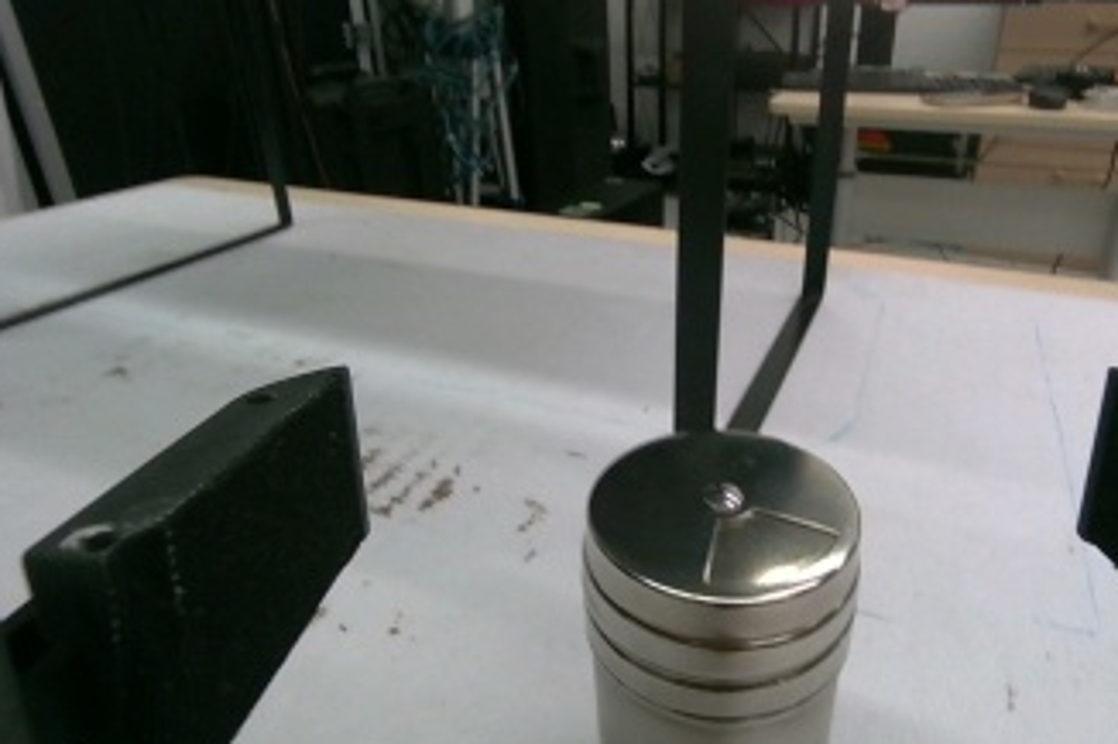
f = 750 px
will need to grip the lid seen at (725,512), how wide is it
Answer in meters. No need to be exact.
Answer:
Approximately 0.04 m
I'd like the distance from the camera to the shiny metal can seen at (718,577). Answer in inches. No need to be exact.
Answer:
Approximately 4 in
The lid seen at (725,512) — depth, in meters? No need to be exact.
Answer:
Approximately 0.11 m
